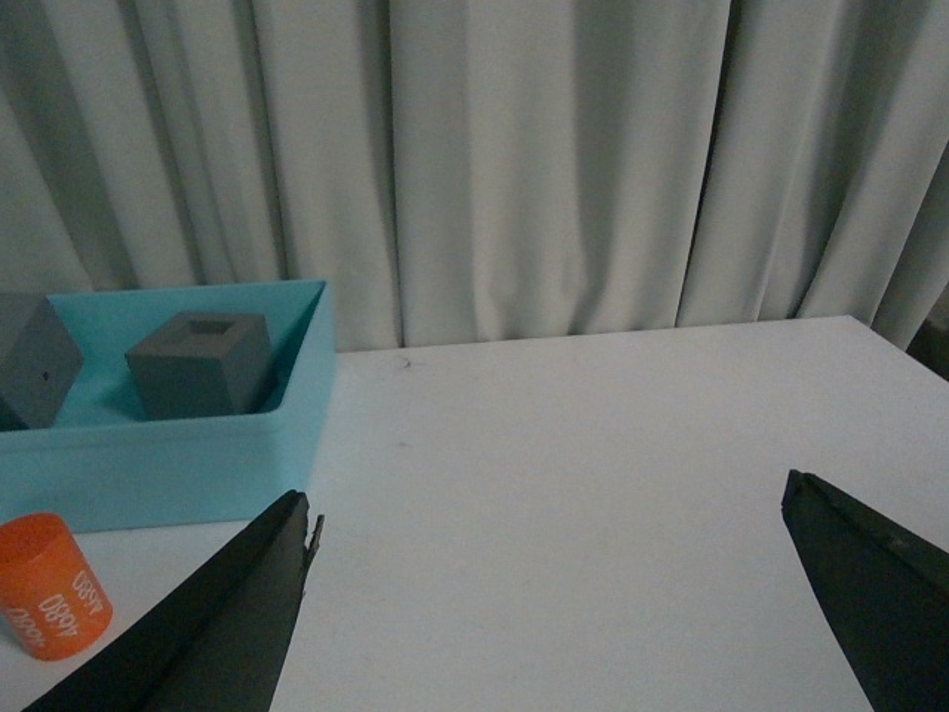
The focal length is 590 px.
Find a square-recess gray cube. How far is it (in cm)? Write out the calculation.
Location: (205, 364)
Edge pixels: (130, 368), (272, 359)
Size in the image = √((272 − 130)² + (368 − 359)²) = 142 px
Physical size ≈ 12.6 cm
Distance from the camera = focal length × physical size / size in the image = 590 × 12.6 / 142 = 52.4 cm
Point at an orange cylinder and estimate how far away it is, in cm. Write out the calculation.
Location: (54, 604)
Edge pixels: (7, 522), (79, 650)
Size in the image = √((79 − 7)² + (650 − 522)²) = 147 px
Physical size ≈ 9.1 cm
Distance from the camera = focal length × physical size / size in the image = 590 × 9.1 / 147 = 36.5 cm
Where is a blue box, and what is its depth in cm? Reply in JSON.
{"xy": [159, 485], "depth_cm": 42.8}
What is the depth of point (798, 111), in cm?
56.6
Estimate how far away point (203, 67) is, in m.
0.495
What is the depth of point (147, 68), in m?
0.514
